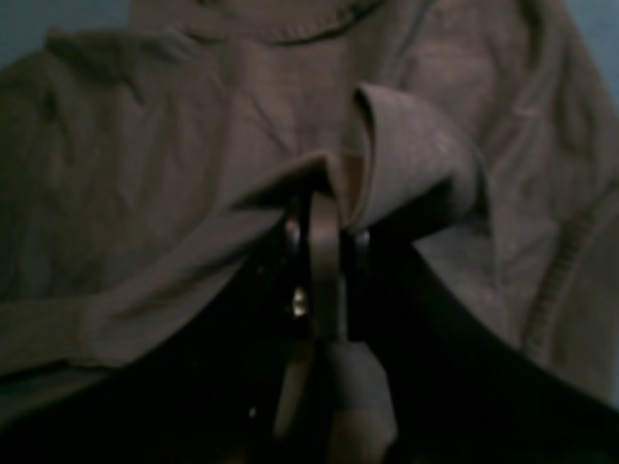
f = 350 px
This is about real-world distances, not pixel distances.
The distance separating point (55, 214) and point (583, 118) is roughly 29.7 centimeters.
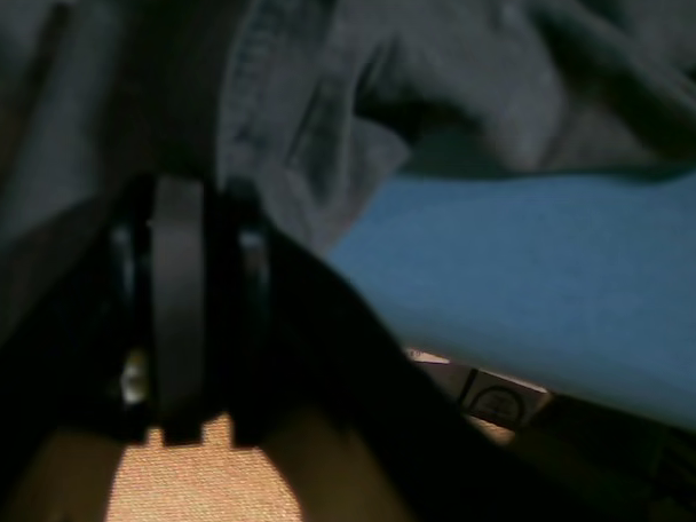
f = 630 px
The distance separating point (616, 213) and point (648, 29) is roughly 4.9 centimeters.
